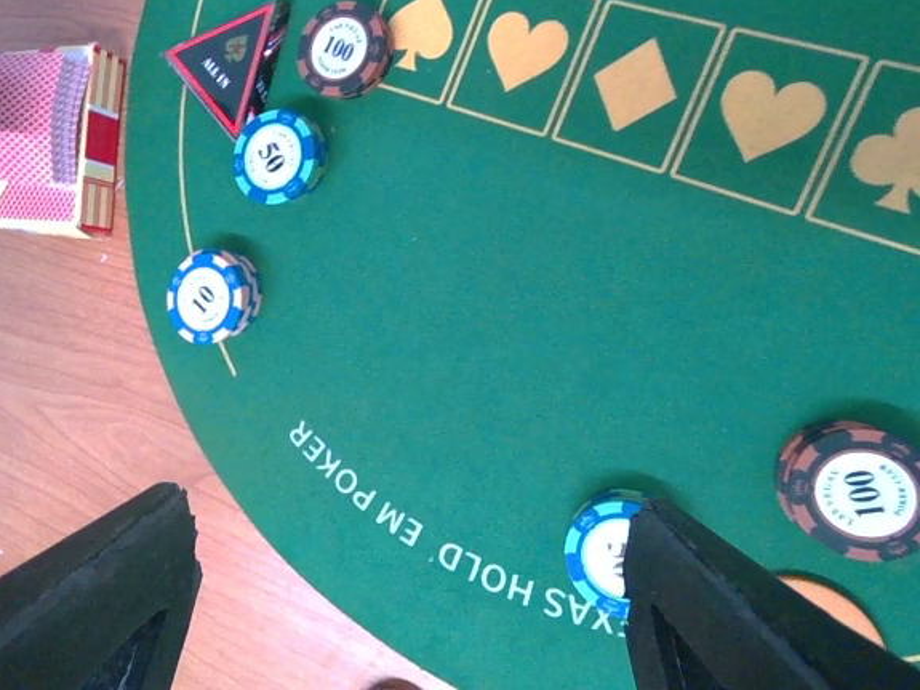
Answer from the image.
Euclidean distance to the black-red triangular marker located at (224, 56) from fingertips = 0.252 meters
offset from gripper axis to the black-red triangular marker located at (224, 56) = 0.089 meters to the left, then 0.050 meters up
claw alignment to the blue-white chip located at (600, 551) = 0.064 meters to the right, then 0.098 meters down
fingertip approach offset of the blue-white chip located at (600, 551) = 0.087 meters
